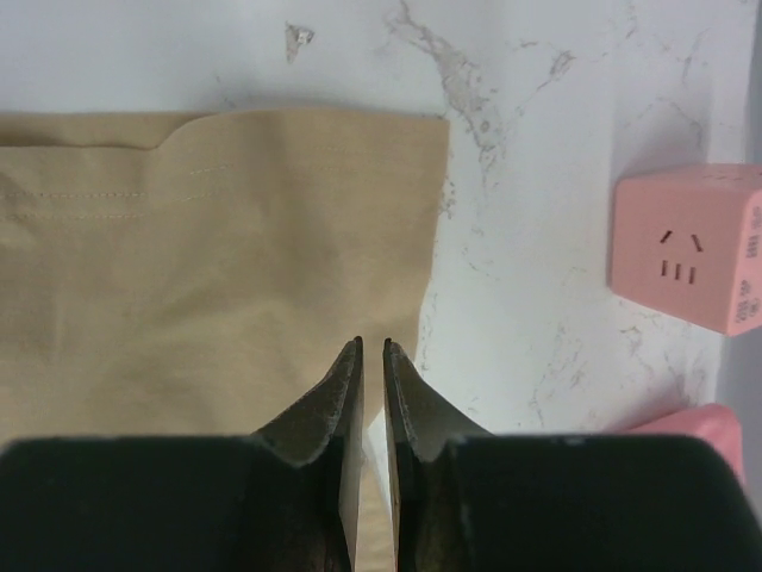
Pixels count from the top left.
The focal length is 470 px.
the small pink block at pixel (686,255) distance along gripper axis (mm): 54
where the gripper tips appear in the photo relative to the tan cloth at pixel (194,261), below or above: below
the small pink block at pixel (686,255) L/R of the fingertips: right
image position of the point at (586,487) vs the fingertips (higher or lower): lower
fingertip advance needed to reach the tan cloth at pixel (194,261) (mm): 36
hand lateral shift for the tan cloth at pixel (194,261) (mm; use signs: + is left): 65
